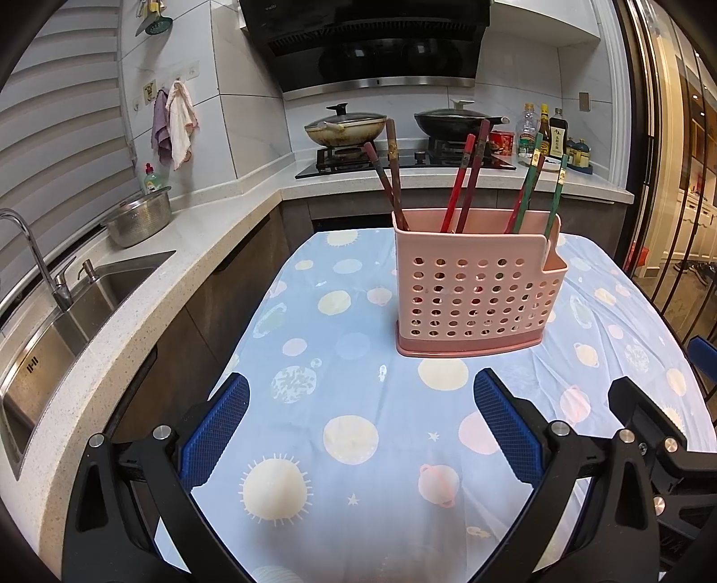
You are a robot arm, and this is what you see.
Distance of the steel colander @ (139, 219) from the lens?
I'd estimate 60.6 cm.
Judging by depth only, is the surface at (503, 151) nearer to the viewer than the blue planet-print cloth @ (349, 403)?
No
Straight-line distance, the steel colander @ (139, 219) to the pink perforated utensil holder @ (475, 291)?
Somewhere around 87.2 cm.
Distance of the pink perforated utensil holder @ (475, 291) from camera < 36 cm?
Yes
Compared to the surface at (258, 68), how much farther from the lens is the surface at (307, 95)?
Something like 23.6 cm.
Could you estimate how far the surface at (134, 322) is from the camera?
I'd estimate 30.3 cm.
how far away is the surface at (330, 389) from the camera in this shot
Close to 27.3 cm.
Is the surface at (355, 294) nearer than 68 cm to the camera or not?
Yes
